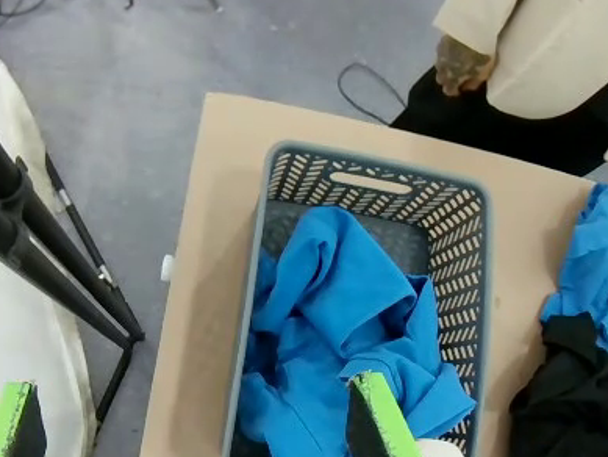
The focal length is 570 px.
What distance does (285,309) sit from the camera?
487 millimetres

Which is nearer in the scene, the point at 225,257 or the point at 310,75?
the point at 225,257

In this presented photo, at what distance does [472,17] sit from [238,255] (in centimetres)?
45.8

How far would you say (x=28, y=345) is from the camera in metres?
0.953

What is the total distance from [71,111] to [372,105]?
88.7 centimetres

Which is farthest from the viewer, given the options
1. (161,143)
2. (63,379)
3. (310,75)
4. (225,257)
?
(310,75)

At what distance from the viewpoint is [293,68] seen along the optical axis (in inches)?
65.60

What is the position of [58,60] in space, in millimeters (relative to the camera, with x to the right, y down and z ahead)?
(-707, -498, 1507)

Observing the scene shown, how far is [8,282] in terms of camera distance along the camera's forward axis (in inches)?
37.18

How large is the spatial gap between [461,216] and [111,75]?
1264 millimetres

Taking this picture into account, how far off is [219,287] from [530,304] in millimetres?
375

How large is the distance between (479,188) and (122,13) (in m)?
1.420

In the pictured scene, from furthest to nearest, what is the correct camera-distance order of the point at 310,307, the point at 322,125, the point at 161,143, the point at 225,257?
the point at 161,143, the point at 322,125, the point at 225,257, the point at 310,307

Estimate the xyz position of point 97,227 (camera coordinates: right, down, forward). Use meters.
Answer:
(-0.529, -0.003, 1.399)

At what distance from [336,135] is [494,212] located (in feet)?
0.710

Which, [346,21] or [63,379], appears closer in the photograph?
[63,379]

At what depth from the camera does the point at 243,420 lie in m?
0.480

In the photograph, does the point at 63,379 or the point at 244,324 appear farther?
the point at 63,379

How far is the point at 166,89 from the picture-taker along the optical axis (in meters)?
1.551

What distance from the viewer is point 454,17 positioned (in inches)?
29.09

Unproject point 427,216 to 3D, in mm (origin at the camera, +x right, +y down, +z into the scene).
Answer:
(134, -13, 609)

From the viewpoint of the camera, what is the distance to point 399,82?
5.734 feet

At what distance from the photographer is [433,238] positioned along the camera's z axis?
625 millimetres
